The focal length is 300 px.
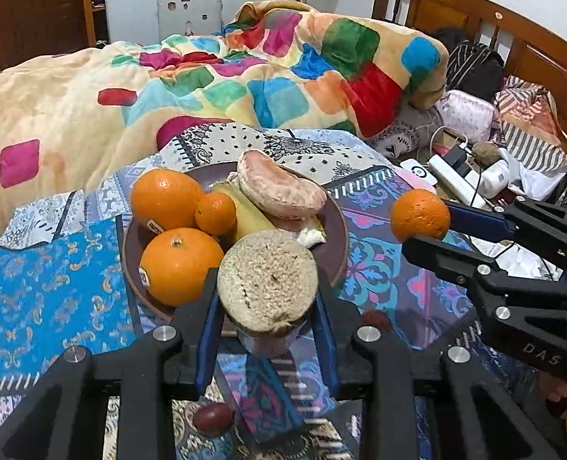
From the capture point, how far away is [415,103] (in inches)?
27.62

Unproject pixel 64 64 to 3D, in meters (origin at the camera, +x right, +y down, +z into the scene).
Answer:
(-0.597, -0.435, 0.574)

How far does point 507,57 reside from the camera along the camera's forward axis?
861 millimetres

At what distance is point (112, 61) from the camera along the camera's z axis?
619 millimetres

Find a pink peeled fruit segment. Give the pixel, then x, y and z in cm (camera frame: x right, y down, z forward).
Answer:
(282, 185), at (-0.1, -3.8, 25.7)

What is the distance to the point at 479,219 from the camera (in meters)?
0.158

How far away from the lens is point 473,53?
81.5 centimetres

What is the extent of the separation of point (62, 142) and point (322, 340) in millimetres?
509

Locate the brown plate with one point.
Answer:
(336,222)

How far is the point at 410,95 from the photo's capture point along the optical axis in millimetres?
594

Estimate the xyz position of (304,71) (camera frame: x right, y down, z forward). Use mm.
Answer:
(55, -378, 660)

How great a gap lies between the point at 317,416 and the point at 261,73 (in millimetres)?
626

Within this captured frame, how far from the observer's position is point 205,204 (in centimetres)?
22.1

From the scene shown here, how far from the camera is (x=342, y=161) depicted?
0.352 metres

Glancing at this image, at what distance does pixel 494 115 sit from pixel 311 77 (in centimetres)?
62.5

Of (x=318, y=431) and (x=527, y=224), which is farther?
(x=318, y=431)

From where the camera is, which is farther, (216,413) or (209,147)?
(209,147)

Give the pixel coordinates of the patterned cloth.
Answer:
[40,301]

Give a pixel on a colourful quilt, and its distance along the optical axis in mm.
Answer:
(218, 89), 545 mm

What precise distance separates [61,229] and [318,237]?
33.7 cm

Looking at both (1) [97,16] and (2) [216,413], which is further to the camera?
(1) [97,16]
